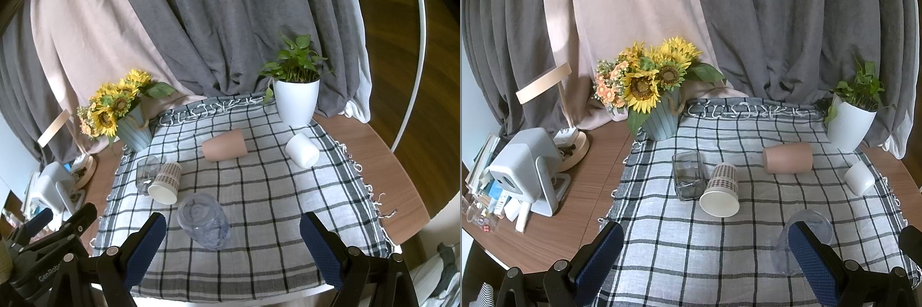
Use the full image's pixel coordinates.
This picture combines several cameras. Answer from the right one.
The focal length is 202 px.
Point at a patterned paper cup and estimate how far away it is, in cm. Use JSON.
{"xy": [721, 191], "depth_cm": 34.1}
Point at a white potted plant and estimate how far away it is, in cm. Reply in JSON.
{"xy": [851, 129], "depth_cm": 43.9}
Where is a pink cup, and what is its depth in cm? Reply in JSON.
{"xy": [788, 158], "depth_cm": 41.5}
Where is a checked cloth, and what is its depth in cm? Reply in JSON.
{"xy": [708, 255], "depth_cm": 32.8}
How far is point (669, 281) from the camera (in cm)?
29.5
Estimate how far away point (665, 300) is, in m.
0.269
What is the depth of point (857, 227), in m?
0.327
